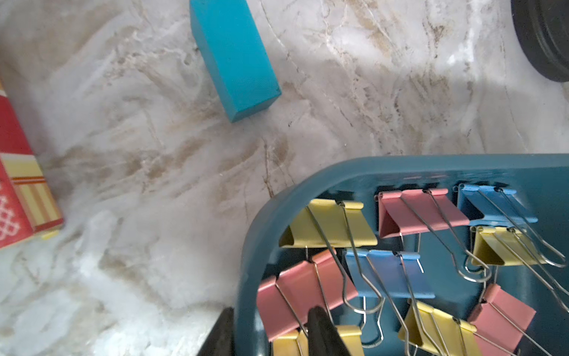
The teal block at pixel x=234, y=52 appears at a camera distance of 113 millimetres.
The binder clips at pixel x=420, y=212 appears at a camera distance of 153 millimetres.
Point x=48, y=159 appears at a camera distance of 112 millimetres.
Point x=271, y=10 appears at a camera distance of 143 millimetres.
